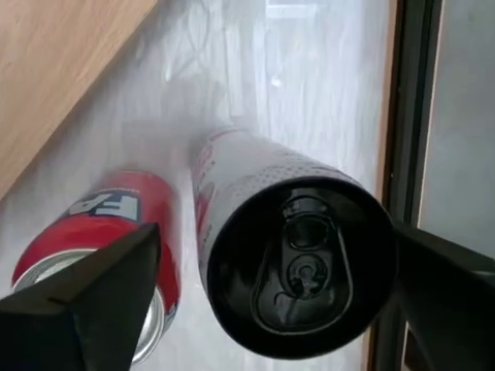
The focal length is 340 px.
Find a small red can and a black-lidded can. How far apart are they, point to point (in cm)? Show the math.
Small red can: at (132, 199), depth: about 16.1 cm
Black-lidded can: at (297, 248), depth: about 9.3 cm
Gap in the image plane: about 6.8 cm
Depth gap = 16.1 - 9.3 = 6.8 cm
Total distance = sqrt(gap in the image plane^2 + depth gap^2) = sqrt(6.8^2 + 6.8^2) = 9.6 cm
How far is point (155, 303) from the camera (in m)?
0.13
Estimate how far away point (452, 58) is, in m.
0.24
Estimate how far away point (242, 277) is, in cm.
9.4
